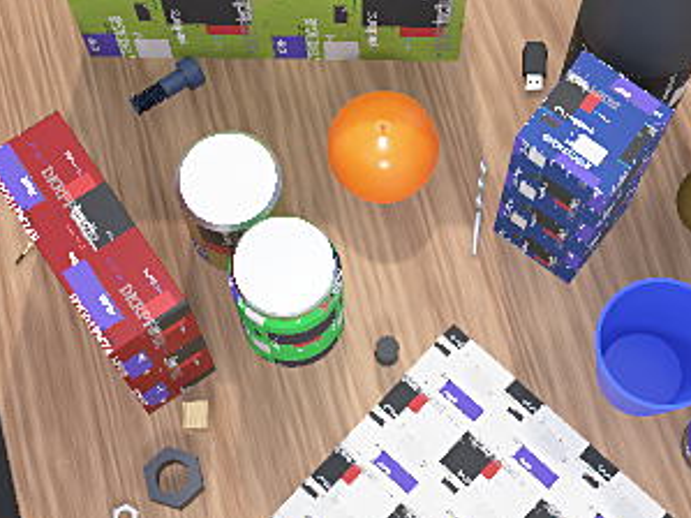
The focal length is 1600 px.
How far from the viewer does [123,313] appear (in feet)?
3.227

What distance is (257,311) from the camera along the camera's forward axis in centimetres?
103.6

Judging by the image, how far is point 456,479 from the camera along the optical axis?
1.142 metres

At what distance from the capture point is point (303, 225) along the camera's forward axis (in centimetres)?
104.8

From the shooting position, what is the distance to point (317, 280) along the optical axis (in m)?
1.038

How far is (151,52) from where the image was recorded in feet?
4.027
